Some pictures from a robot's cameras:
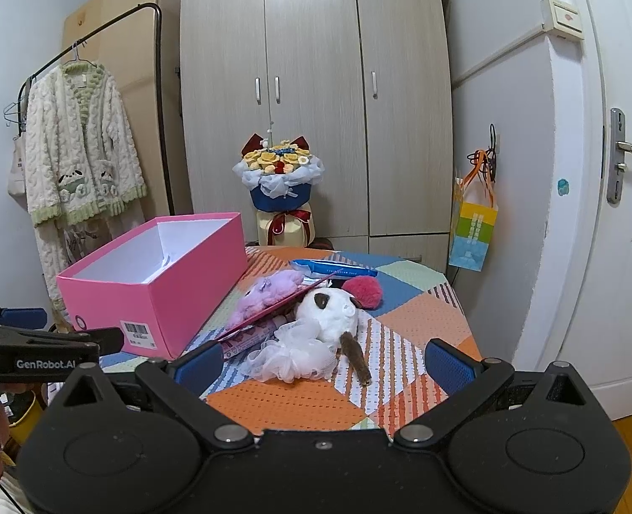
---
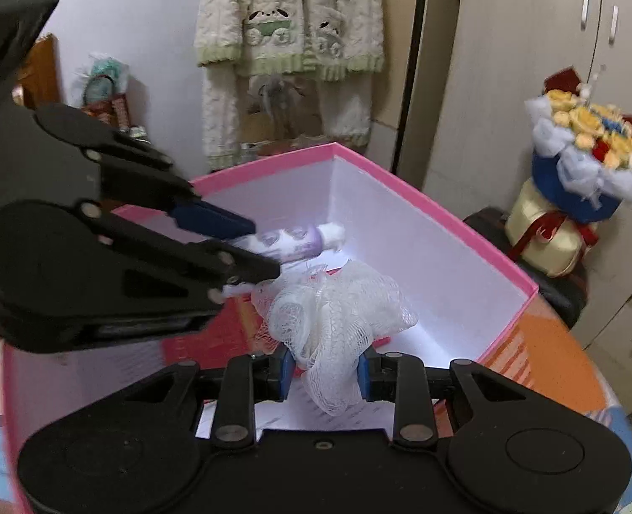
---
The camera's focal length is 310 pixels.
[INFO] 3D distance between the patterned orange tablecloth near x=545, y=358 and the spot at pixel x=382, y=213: 22.2 centimeters
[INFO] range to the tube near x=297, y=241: 18.2 centimeters
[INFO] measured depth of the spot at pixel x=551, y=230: 46.1 centimeters
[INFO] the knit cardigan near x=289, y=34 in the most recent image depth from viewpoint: 67.2 centimeters
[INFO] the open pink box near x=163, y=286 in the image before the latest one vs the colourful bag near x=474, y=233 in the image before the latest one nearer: The open pink box
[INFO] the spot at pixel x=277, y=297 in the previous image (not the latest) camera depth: 39.0 centimeters
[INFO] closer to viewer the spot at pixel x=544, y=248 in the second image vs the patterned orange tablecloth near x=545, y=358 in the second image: The patterned orange tablecloth near x=545, y=358 in the second image
